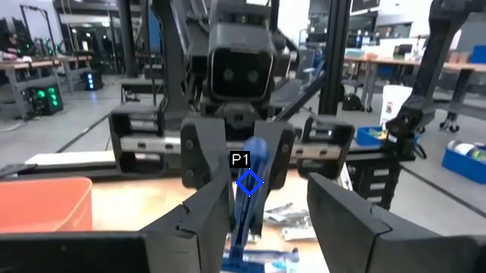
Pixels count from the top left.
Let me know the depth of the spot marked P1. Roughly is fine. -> 10 cm
